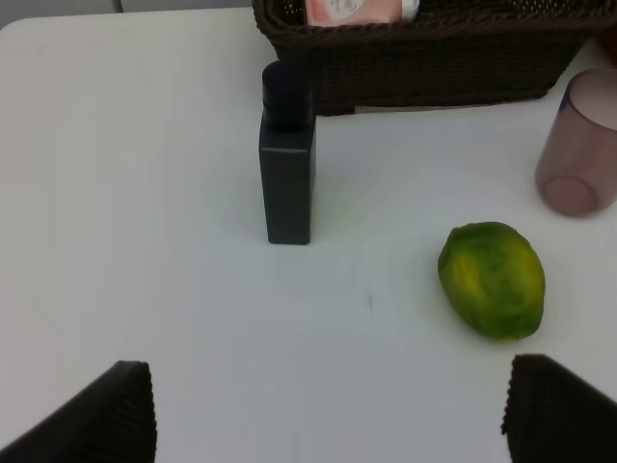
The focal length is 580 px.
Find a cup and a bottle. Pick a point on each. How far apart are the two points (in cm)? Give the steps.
Cup: at (578, 145), depth ≈ 41.7 cm
Bottle: at (286, 164), depth ≈ 37.2 cm
Difference across the image ≈ 20.5 cm
Depth difference = 41.7 − 37.2 = 4.5 cm
Total distance = √(difference across the image² + depth difference²) = √(20.5² + 4.5²) = 21.0 cm
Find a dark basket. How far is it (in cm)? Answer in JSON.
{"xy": [434, 68], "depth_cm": 50.2}
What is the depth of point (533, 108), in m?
0.551
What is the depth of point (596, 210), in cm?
46.0
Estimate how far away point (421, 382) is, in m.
0.385
